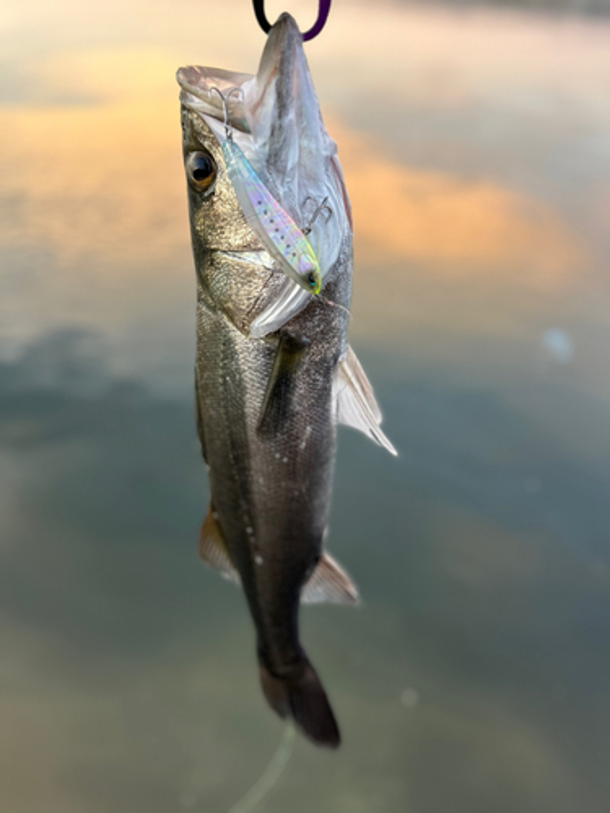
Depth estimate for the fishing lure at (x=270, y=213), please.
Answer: 0.326 m
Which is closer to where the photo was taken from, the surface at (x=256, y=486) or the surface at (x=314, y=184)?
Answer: the surface at (x=314, y=184)
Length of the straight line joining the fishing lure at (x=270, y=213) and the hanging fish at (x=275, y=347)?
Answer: 0.074 m
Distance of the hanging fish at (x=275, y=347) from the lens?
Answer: 0.380 m
